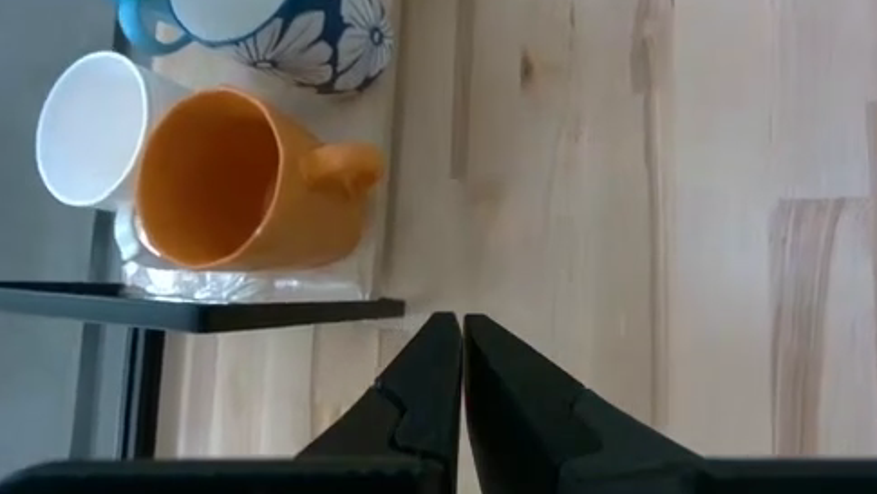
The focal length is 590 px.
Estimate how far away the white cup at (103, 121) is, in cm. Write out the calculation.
True size ≈ 8.5 cm
Edges: (60, 201), (135, 65)
Size in pixels = √((135 − 60)² + (201 − 65)²) = 155 px
Distance = focal length × true size ÷ size in pixels = 590 × 8.5 ÷ 155 = 32.4 cm
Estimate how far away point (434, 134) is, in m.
0.382
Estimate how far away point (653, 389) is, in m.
0.312
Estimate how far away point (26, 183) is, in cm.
189.1
